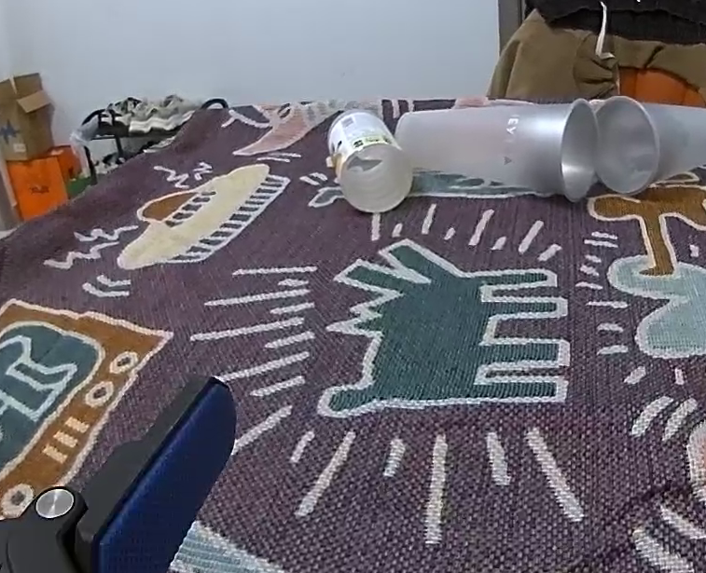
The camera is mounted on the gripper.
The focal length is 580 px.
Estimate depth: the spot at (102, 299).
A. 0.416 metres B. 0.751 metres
A
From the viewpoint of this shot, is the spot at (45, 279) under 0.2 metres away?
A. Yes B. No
B
